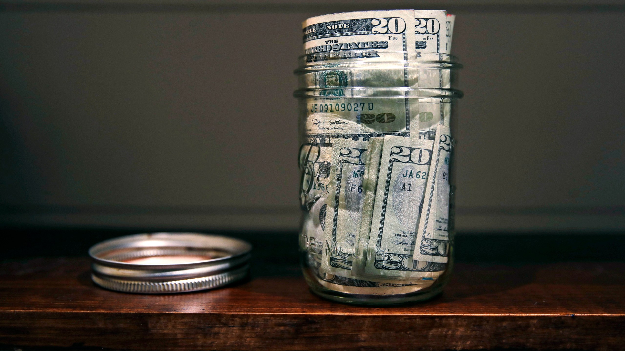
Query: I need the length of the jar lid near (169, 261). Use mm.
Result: around 85 mm
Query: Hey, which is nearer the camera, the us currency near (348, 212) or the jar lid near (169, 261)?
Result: The us currency is closer to the camera.
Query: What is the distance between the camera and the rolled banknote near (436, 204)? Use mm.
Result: Looks like 374 mm.
